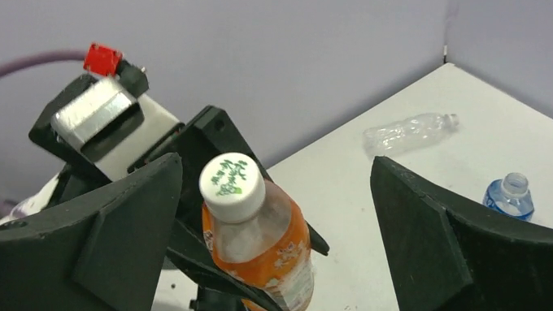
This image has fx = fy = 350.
### Pick whichever of the cap at (230, 180) and the orange bottle at (257, 239) is closer to the fingertips.
the cap

